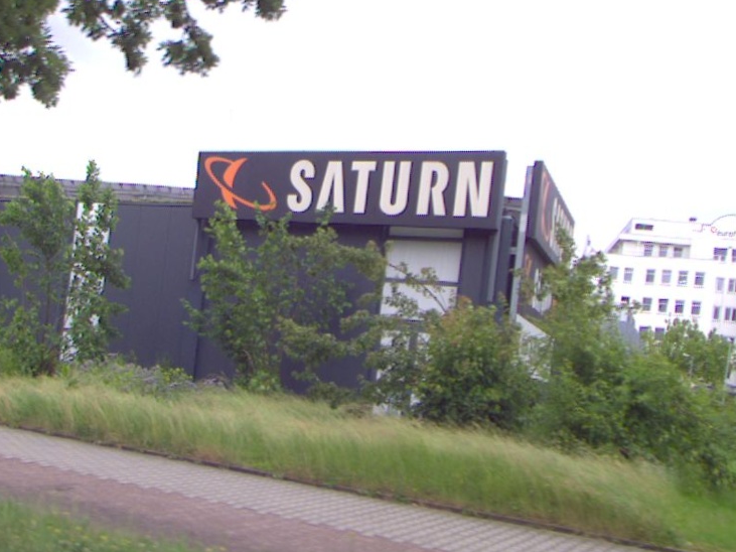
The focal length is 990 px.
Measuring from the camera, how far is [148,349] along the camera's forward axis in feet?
86.7

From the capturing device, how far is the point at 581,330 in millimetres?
15188

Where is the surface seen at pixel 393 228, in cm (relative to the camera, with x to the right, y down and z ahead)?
(53, -107, 2428)

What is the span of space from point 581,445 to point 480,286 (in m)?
9.10

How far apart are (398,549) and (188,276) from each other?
1852 cm

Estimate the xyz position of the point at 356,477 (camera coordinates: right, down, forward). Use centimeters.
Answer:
(-15, 231, 1174)

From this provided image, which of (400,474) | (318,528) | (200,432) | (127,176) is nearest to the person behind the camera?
(318,528)

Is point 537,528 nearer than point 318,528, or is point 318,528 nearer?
point 318,528

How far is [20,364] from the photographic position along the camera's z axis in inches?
768

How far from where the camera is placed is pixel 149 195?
31.9 metres

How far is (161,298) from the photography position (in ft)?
86.9

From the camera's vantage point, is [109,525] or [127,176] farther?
[127,176]

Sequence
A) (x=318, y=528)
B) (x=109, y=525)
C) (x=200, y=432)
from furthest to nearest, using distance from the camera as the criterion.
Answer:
(x=200, y=432), (x=318, y=528), (x=109, y=525)

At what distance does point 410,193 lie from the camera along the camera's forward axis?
76.6 feet

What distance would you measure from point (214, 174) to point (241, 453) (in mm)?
14059

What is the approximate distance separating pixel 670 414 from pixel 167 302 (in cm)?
1487

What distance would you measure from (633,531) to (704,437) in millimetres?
5939

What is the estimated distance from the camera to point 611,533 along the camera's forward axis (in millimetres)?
10483

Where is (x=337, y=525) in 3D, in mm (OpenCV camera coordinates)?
(-293, 2270, 9288)

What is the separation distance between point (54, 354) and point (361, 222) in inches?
308

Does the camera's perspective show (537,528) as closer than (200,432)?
Yes

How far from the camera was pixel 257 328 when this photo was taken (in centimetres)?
2158

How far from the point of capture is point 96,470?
10673mm
